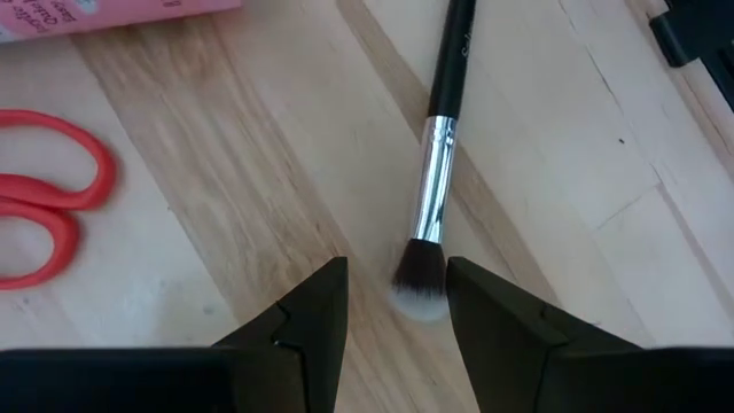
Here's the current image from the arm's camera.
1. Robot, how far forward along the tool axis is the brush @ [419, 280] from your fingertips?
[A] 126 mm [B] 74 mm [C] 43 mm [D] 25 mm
[D]
